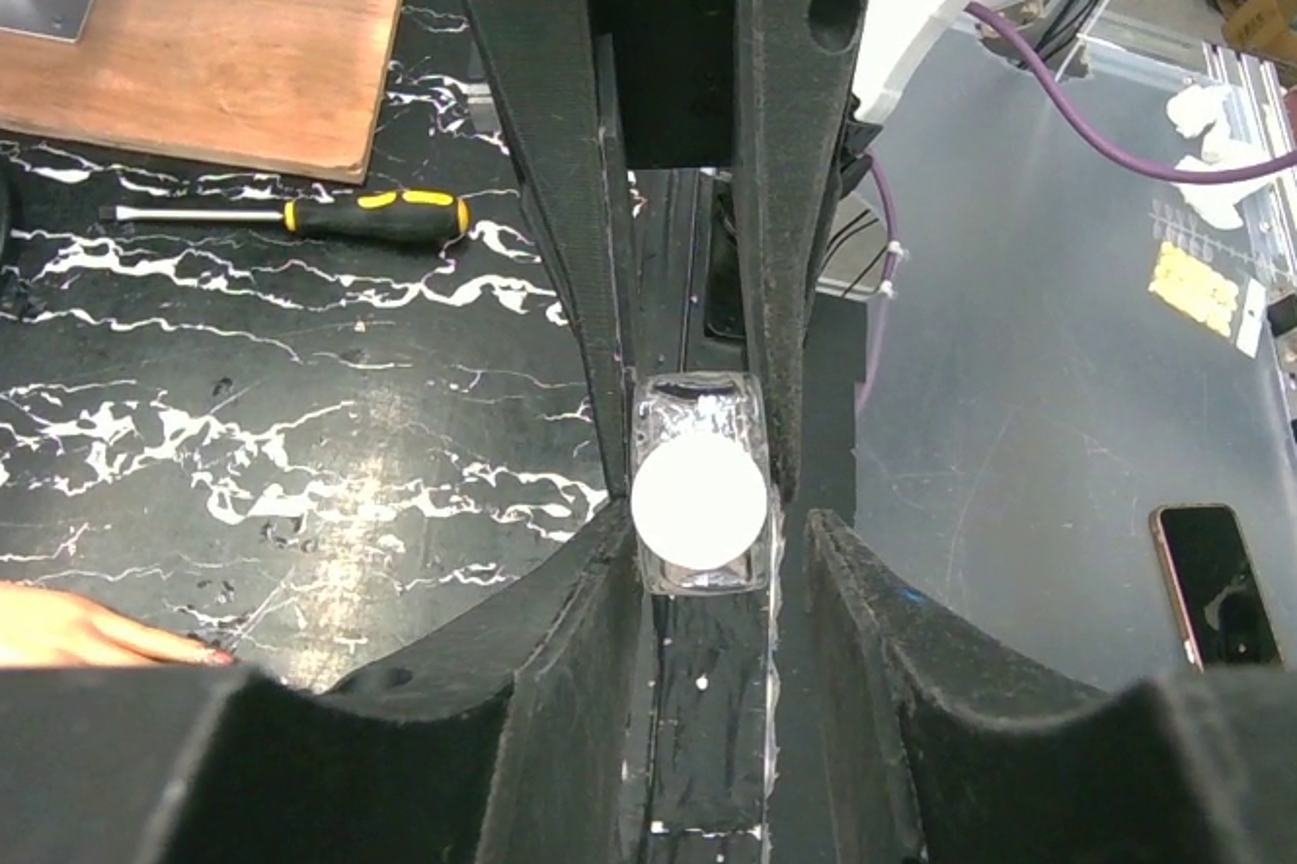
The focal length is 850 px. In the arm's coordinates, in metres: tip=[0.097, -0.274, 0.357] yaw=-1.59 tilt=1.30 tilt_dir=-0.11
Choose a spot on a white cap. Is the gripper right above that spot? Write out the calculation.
White cap: at (699, 482)
Going straight down, the gripper lands at: (720, 517)
Offset right in the picture ≈ -0.017 m
Offset up in the picture ≈ -0.011 m (measured parallel to the ground, though from here the point appears above the landing spot)
Picture right, in the arm's axes = (cos(yaw), sin(yaw)) = (cos(-1.59), sin(-1.59)) = (-0.019, -1.000)
Picture up, in the arm's axes = (-sin(yaw), cos(yaw)) = (1.000, -0.019)
Move = offset right * picture right + offset up * picture up = -0.017 * (-0.019, -1.000) + (-0.011) * (1.000, -0.019) = (-0.011, 0.017) m
Target = tip + move = (0.097, -0.274) + (-0.011, 0.017) = (0.086, -0.257) m
Distance to move = sqrt((-0.011)^2 + 0.017^2) = 0.02025 m
Lined up (within 0.02 m)? 0.02025 >= 0.02, so no
